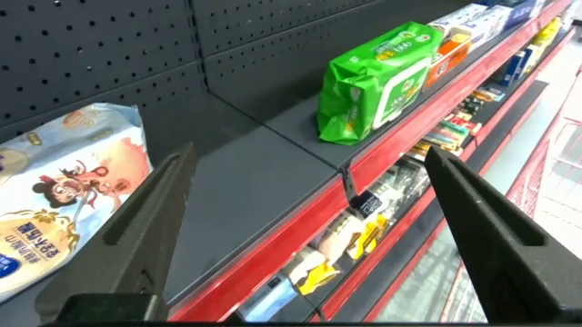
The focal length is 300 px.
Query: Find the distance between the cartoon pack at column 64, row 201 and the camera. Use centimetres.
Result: 26cm.
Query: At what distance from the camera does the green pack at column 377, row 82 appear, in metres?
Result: 0.34m.
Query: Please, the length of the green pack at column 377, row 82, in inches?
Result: 8in.
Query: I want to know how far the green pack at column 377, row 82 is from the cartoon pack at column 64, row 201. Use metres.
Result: 0.33m.
